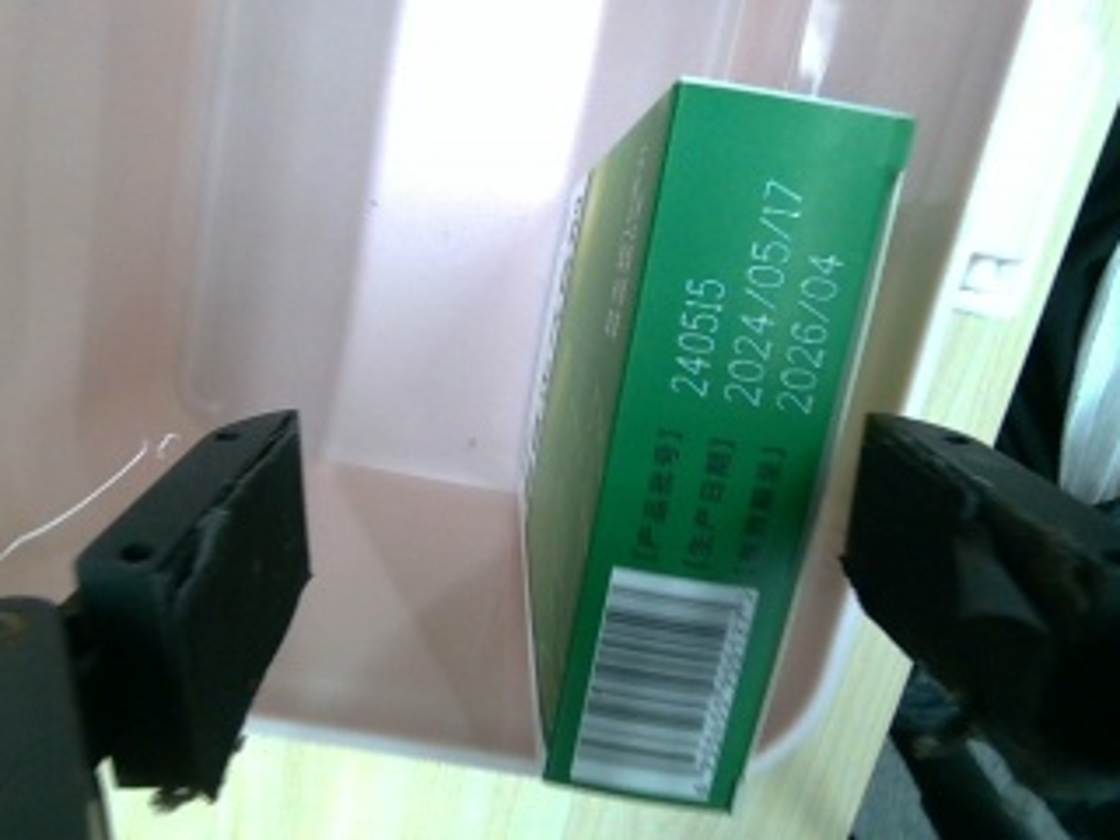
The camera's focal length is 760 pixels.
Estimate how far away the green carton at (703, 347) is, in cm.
10.4
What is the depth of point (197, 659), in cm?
6.8
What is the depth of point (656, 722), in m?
0.109
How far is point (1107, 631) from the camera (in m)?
0.063
